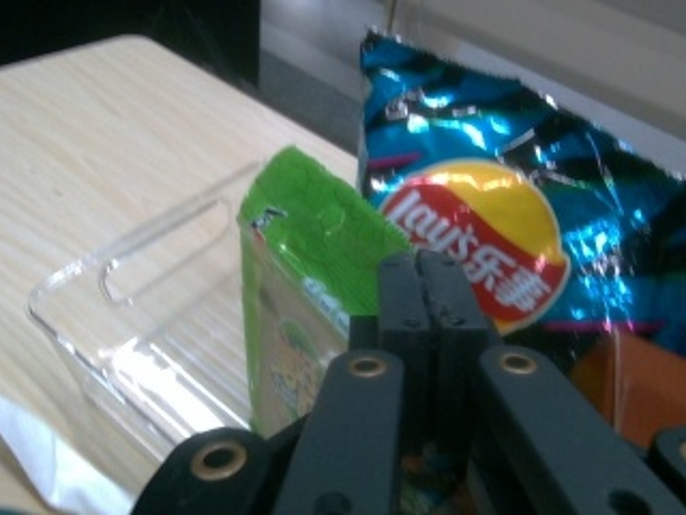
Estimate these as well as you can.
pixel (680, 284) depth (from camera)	10.8 centimeters
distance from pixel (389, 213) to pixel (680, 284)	8.0 centimeters
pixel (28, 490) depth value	23.1 centimeters
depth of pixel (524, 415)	5.9 centimeters
